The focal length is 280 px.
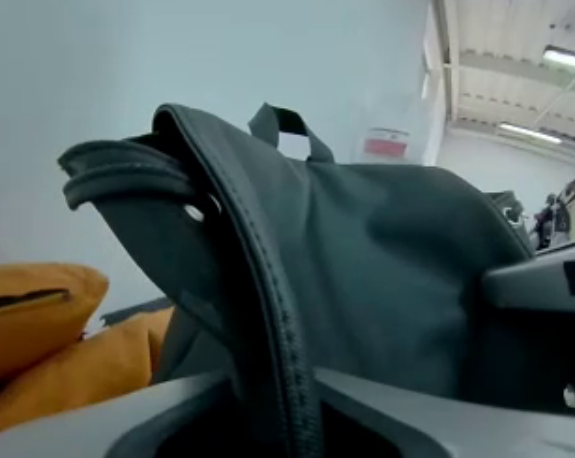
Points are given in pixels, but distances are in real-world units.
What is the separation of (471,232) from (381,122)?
1.016m

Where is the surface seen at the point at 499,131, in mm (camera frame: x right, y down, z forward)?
(4016, -1855, 4530)

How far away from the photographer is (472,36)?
8.634 ft

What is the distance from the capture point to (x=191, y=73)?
0.464m

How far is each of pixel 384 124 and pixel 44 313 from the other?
1.148 m

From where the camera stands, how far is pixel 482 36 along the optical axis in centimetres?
256.3

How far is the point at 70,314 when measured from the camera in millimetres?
259

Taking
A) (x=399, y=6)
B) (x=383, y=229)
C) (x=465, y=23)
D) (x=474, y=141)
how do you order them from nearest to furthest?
(x=383, y=229), (x=399, y=6), (x=465, y=23), (x=474, y=141)

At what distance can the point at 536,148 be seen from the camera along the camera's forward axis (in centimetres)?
432.5

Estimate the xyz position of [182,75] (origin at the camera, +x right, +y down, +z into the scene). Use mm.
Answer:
(-185, -275, 449)

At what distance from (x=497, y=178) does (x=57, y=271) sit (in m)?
6.051

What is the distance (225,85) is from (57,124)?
0.335 m

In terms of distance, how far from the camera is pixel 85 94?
0.324m

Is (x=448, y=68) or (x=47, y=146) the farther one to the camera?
(x=448, y=68)

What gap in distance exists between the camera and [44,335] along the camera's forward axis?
0.235 m

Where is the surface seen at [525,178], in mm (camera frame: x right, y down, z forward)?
(4441, -957, 4378)

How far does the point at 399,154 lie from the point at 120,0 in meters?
0.980

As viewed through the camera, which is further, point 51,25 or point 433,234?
point 51,25

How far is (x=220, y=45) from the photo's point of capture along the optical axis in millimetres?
491

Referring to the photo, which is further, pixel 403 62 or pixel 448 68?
pixel 448 68

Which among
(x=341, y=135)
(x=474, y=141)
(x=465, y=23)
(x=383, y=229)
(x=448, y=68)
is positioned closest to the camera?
(x=383, y=229)

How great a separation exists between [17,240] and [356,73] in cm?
118.6

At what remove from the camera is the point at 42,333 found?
23.3cm
